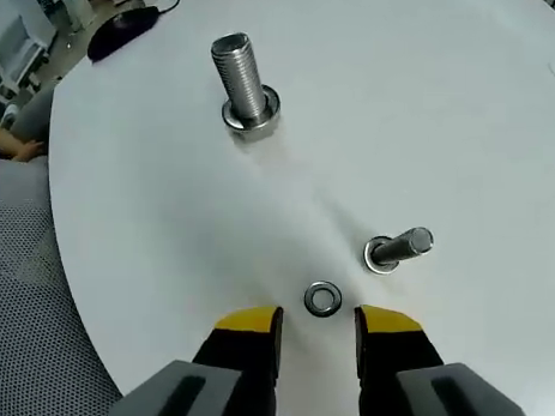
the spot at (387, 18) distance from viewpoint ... 19.0 centimetres
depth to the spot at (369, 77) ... 16.9 centimetres
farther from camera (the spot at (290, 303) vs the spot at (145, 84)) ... the spot at (145, 84)
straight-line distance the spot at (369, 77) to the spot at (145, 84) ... 20.8 centimetres
